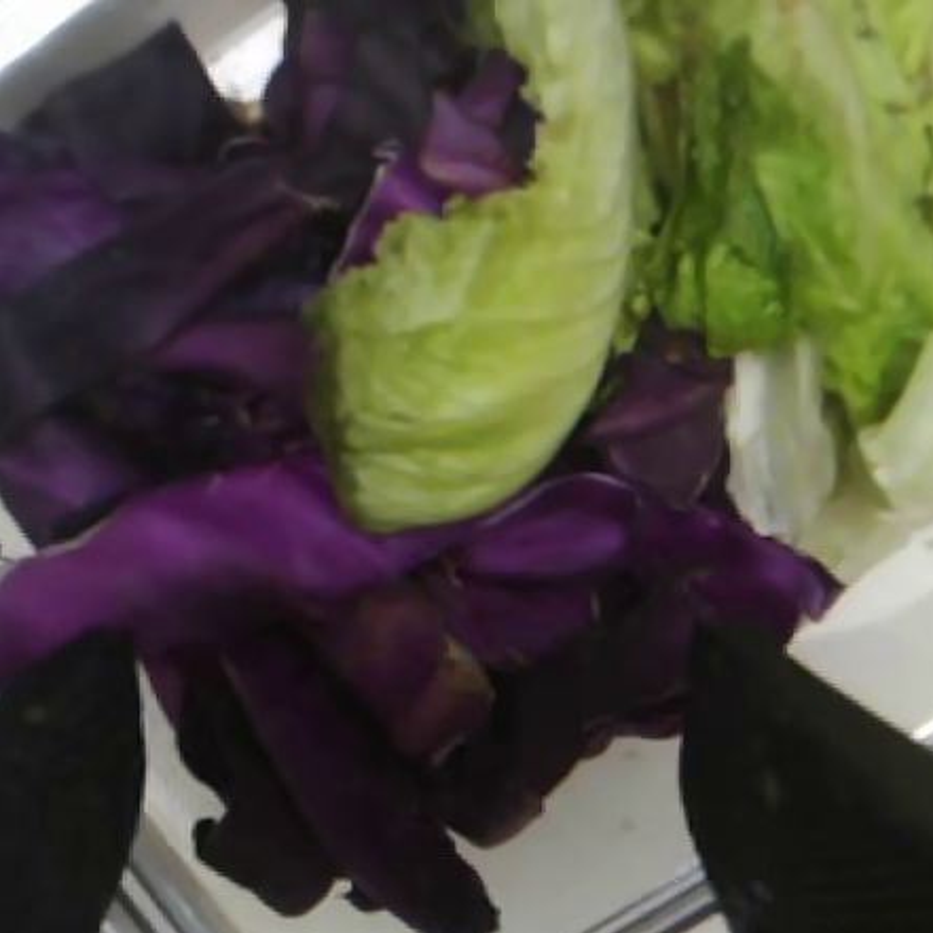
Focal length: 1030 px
<question>Is my end effector aligned on the dark purple cabbage at pixel [257, 572] inside 1 cm?</question>
<answer>No.</answer>
<question>Along the gripper's axis, how far is the dark purple cabbage at pixel [257, 572] ahead of the jaws?</question>
<answer>Approx. 0.9 cm.</answer>
